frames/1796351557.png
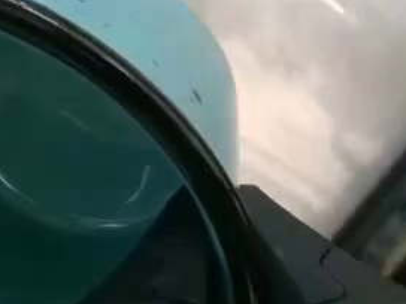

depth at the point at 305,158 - 29.1 cm
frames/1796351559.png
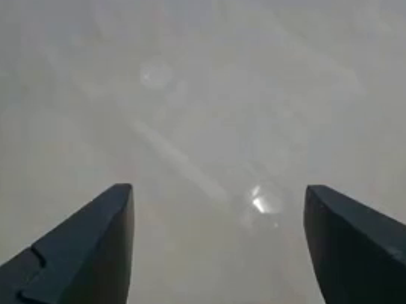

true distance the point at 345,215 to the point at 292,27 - 23.8 cm
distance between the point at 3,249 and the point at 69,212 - 5.9 cm
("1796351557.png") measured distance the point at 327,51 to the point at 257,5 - 4.8 cm
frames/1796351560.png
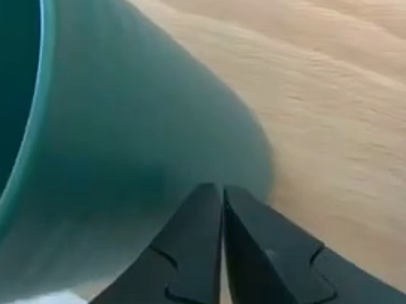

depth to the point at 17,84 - 14.3 cm
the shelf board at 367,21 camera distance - 17.4 cm
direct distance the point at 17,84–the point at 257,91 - 9.1 cm
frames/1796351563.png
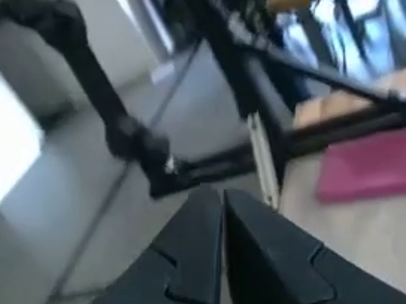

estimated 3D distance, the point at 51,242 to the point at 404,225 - 274.8 cm
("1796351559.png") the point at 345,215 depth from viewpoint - 9.2 cm
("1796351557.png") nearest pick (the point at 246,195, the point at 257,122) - the point at 246,195
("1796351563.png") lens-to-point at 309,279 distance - 6.8 cm
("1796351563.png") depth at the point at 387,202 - 65.4 cm
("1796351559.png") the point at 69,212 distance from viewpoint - 33.8 cm
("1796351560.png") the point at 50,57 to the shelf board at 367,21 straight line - 13.4 cm
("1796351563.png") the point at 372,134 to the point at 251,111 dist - 19.4 cm
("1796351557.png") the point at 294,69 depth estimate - 27.0 cm
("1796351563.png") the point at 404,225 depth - 60.8 cm
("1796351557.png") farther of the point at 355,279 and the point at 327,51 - the point at 327,51
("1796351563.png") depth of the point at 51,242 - 303.9 cm
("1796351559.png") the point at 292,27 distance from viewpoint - 30.9 cm
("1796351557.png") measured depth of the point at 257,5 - 25.4 cm
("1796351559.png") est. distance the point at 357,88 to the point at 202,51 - 10.2 cm
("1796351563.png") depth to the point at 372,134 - 77.4 cm
